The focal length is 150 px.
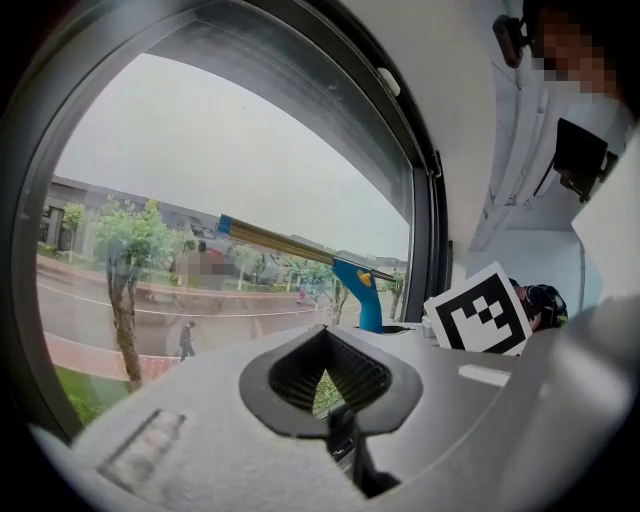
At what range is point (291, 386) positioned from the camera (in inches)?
2.60

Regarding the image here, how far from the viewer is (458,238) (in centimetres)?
143.7

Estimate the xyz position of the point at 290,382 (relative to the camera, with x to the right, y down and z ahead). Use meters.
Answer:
(-0.017, 0.070, 0.066)

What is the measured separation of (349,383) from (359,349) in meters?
0.029

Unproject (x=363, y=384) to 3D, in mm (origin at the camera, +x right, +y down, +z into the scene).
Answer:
(23, 72, 66)

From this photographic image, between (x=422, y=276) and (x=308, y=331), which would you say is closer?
(x=308, y=331)

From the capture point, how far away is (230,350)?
66 mm

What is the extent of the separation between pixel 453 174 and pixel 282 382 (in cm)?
97.7

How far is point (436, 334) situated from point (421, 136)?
501 mm

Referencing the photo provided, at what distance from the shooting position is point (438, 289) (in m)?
0.429

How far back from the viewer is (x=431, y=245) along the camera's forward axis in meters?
0.441

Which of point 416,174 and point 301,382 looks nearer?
point 301,382

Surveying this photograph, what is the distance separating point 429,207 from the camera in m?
0.460

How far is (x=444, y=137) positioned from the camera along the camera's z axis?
400 millimetres

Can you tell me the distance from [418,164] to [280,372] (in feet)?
2.312

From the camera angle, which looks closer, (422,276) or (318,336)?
(318,336)

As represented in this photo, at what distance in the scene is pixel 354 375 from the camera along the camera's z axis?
72 mm

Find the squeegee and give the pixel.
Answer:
(359, 289)
